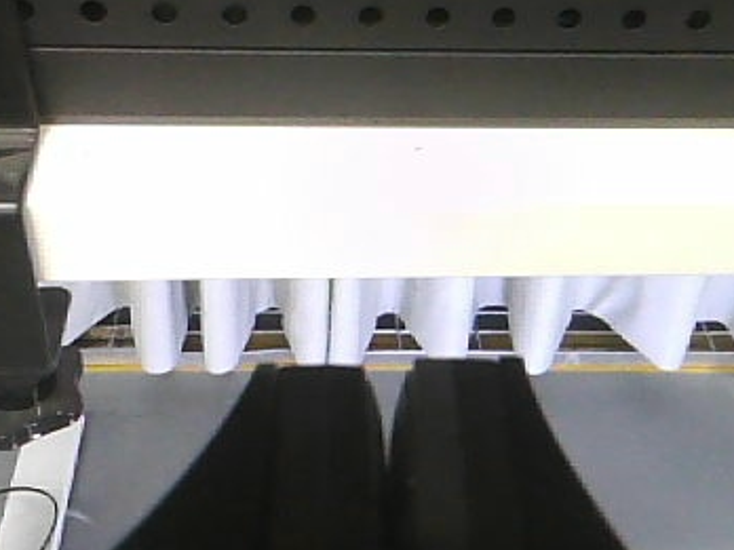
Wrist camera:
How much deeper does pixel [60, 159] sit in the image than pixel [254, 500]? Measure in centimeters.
about 17.5 cm

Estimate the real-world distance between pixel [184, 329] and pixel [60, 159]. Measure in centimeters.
about 104.2 cm

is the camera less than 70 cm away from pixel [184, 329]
no

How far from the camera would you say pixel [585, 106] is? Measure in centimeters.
about 27.3 cm

